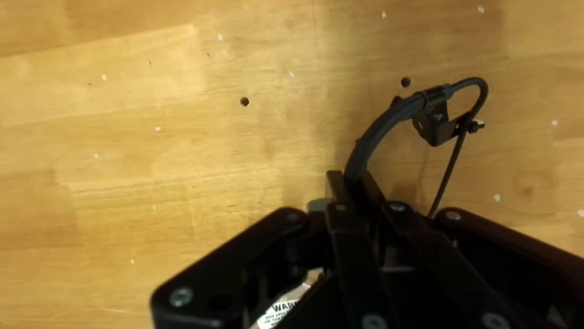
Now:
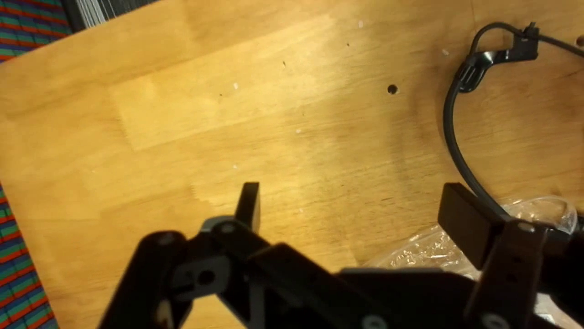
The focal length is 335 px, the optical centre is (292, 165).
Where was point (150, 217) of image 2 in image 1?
[11, 196]
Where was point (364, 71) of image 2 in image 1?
[220, 81]
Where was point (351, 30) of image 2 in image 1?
[211, 41]
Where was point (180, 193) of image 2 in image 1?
[42, 175]
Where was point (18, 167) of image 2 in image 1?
out of view
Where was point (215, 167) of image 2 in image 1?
[78, 153]
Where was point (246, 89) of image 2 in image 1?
[113, 82]
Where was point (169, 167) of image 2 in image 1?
[34, 148]
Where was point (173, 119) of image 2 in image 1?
[42, 101]
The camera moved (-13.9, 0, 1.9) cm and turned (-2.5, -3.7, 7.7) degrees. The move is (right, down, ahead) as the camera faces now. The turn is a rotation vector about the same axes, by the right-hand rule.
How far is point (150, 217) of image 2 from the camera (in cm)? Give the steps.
In image 1: (11, 196)
Lens distortion: small
With the camera's turn undone = (11, 196) rotated by (2.5, 3.7, -7.7) degrees = (53, 214)
Shift in x = 53 − 150 = -97 px
Pixels from centre = 53 − 292 = -239 px
Depth = (focal length × move right − pixels from centre × move ahead) ÷ shift = (335 × (-13.9) − (-239) × 1.9) ÷ (-97) = (-4656.5 − (-454.1)) ÷ (-97) = -4202.4 ÷ (-97) = 43.3 cm
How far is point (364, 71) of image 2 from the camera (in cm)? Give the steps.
In image 1: (220, 81)
Lens distortion: small
With the camera's turn undone = (220, 81) rotated by (2.5, 3.7, -7.7) degrees = (230, 76)
Shift in x = 230 − 364 = -134 px
Pixels from centre = 230 − 292 = -62 px
Depth = (focal length × move right − pixels from centre × move ahead) ÷ shift = (335 × (-13.9) − (-62) × 1.9) ÷ (-134) = (-4656.5 − (-117.8)) ÷ (-134) = -4538.7 ÷ (-134) = 33.9 cm
